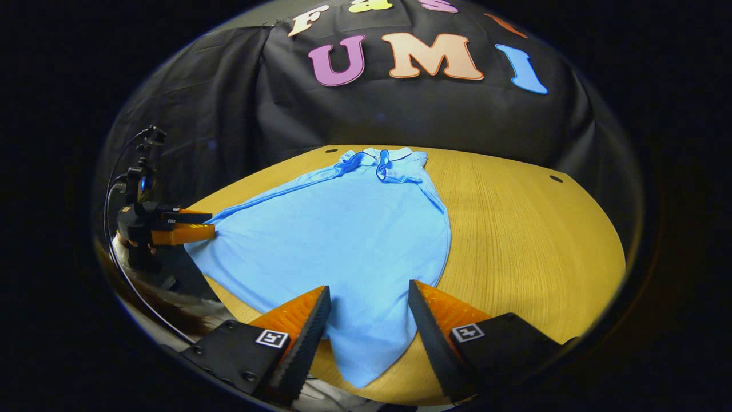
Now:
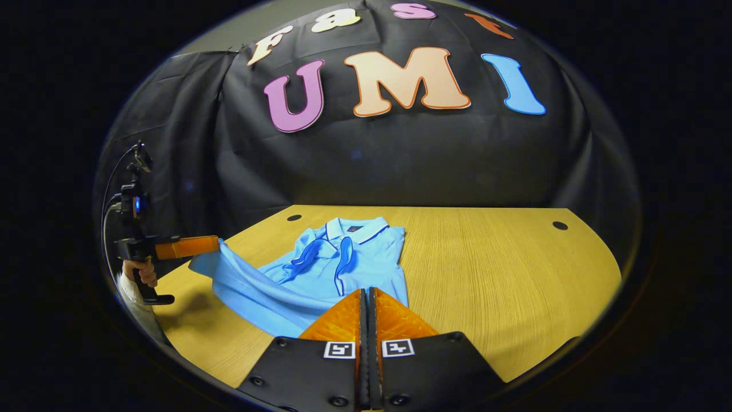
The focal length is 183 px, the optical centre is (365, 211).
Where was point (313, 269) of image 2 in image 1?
[357, 170]
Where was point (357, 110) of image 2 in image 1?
[392, 72]
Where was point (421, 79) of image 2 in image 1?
[444, 56]
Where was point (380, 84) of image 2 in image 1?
[411, 56]
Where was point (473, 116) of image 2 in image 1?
[485, 86]
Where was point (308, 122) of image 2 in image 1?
[350, 78]
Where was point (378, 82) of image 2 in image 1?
[410, 55]
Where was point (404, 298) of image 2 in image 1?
[427, 184]
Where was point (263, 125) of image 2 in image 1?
[307, 80]
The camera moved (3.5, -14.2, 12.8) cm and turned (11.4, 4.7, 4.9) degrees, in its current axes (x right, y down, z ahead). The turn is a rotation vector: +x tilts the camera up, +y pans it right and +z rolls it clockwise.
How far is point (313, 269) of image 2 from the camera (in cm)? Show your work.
Same point in image 1: (357, 170)
Lens distortion: too large to triangulate
Estimated depth ≈ 32.0 cm
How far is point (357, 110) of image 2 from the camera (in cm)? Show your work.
Same point in image 1: (392, 72)
Lens distortion: too large to triangulate
Estimated depth ≈ 49.9 cm
